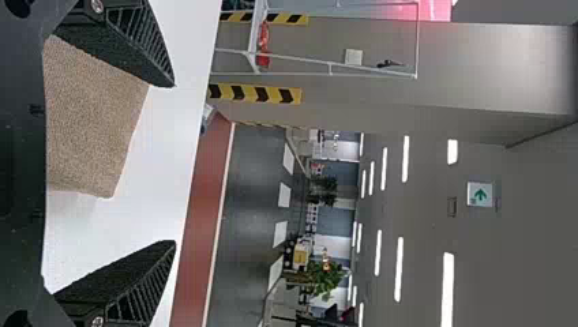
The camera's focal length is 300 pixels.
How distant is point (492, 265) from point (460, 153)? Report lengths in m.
1.53 m

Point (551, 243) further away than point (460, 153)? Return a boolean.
false

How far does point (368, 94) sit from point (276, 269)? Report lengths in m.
5.94 m

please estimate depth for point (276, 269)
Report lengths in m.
7.16 m

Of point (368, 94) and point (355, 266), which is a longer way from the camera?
point (355, 266)

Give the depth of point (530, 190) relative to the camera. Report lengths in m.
2.43 m

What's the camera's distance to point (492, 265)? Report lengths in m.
2.86 m

